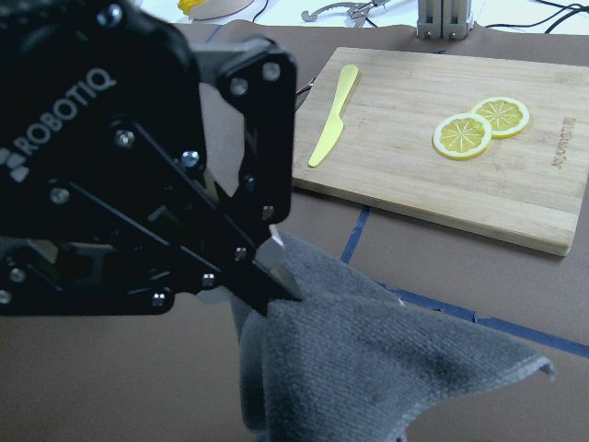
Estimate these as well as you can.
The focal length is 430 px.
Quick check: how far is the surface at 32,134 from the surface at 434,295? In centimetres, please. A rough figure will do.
About 34 cm.
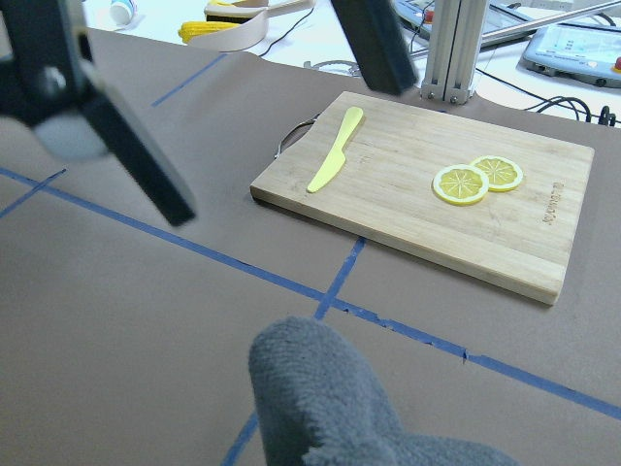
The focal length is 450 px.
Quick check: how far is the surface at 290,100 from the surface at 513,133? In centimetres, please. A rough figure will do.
About 31 cm.
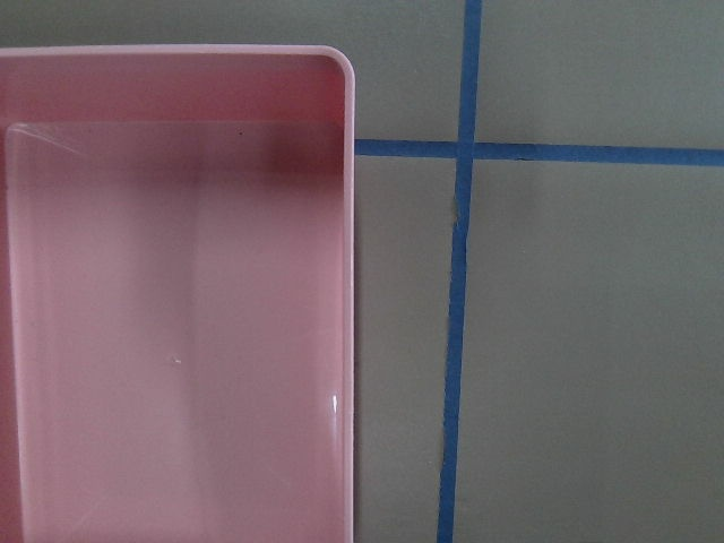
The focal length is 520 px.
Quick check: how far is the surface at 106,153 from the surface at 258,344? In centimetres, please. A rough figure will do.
About 16 cm.
